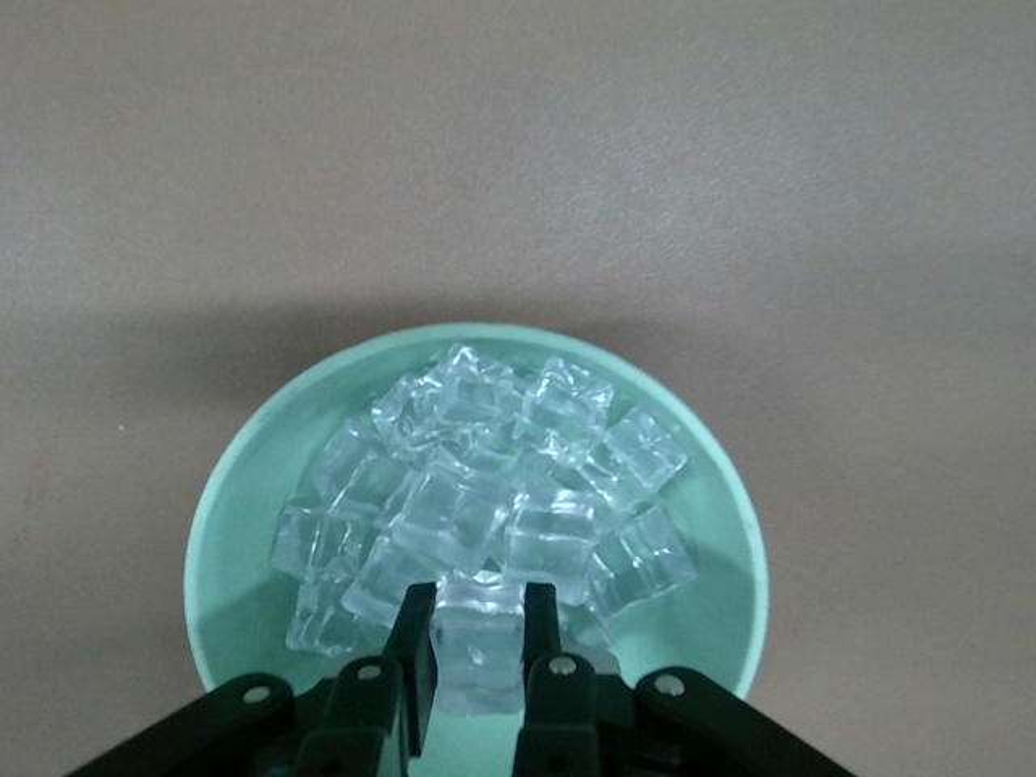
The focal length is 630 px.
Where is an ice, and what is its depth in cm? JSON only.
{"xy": [479, 611], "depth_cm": 15.0}
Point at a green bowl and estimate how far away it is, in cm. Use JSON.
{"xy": [706, 627], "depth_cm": 15.8}
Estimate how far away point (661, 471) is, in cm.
15.7
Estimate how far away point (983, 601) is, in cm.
20.1
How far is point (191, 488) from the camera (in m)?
0.196
